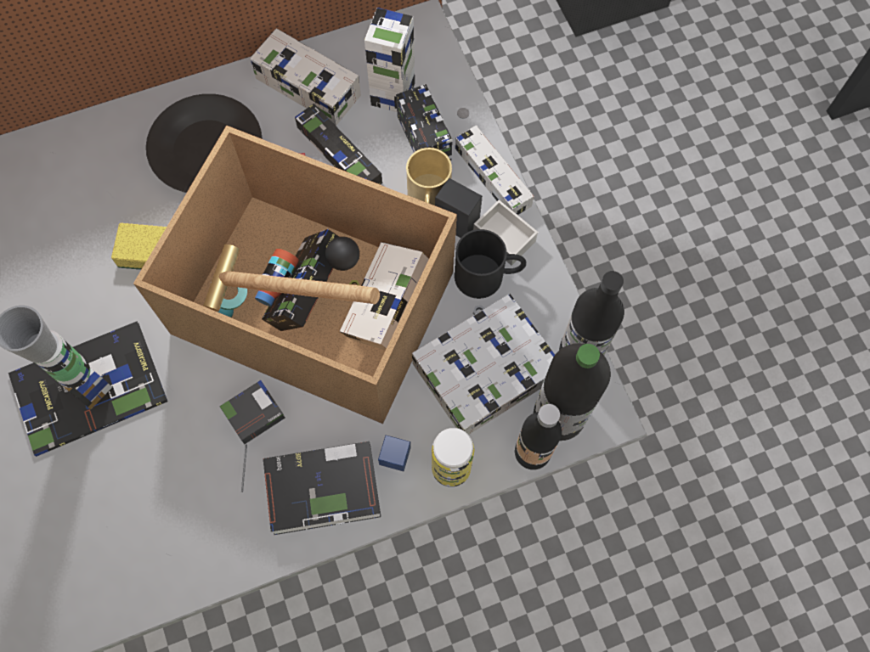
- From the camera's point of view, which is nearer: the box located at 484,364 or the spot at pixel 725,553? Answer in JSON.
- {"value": "box located at 484,364"}
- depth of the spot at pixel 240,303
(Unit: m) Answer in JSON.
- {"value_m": 1.6}
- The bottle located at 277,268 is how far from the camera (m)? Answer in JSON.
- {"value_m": 1.6}
